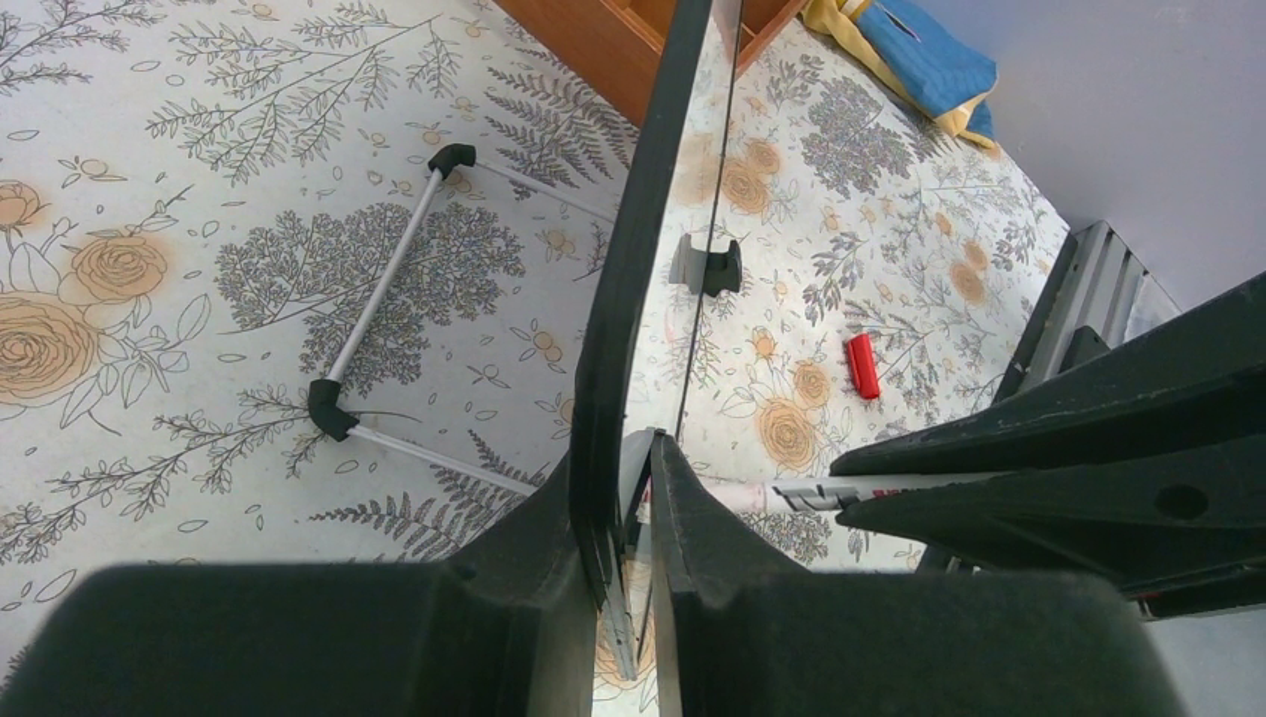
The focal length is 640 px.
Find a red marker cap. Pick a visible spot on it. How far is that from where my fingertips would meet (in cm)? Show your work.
Where the fingertips would meet: at (626, 446), depth ~ 14.9 cm
Red marker cap: at (860, 366), depth ~ 39.6 cm
Ahead = object depth - fingertip depth = 39.6 - 14.9 = 24.7 cm
Right of the fingertips ~ 14.1 cm
Down from the fingertips ~ -1.8 cm
Total distance = sqrt(ahead**2 + right**2 + down**2) = sqrt(24.7**2 + 14.1**2 + (-1.8)**2) = 28.5 cm
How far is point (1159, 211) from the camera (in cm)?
66.2
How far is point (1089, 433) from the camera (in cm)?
17.0
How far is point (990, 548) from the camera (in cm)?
18.7
